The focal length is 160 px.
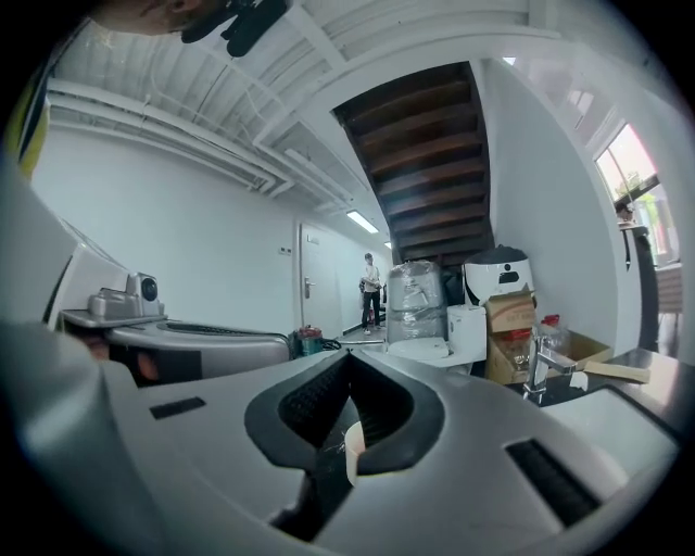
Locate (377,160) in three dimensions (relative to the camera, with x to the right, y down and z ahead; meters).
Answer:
(0.307, -1.255, 1.558)

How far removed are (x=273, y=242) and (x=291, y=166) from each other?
1.032 m

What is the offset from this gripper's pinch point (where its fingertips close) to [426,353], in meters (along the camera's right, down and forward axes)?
(0.511, 0.459, 0.849)

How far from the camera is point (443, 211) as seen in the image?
1817 mm

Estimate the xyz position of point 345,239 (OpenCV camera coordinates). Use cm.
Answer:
(-7.5, -82.8, 372.0)

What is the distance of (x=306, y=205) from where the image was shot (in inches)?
108.69

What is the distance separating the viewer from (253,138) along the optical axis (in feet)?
4.528

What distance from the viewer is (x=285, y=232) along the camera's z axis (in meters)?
2.337

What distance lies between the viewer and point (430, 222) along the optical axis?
191.4 cm

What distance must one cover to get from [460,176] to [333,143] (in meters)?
1.390

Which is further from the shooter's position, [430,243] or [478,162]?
[430,243]

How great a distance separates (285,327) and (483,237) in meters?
3.078

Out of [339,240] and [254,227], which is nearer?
[254,227]

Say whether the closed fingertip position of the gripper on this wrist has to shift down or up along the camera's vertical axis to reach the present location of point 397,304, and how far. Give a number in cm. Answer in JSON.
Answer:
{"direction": "down", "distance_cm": 22.3}

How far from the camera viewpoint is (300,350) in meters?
2.005

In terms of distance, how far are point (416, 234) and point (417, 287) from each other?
1.128m

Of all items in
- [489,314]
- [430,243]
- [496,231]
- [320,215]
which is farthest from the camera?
[320,215]

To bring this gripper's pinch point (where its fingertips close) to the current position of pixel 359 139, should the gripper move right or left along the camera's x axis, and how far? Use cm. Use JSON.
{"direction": "right", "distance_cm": 11.9}

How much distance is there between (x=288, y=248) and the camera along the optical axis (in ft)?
7.807

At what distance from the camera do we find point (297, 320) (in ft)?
7.769

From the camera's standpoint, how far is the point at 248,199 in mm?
1842

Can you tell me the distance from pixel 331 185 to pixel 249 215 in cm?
120.8

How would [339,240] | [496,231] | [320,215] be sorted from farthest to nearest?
[339,240] > [320,215] > [496,231]

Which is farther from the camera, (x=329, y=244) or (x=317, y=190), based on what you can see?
(x=329, y=244)

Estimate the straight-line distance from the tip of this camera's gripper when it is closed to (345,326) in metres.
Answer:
3.442

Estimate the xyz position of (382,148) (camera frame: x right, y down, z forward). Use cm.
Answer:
(34.6, -131.0, 142.3)

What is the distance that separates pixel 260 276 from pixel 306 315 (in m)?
0.981
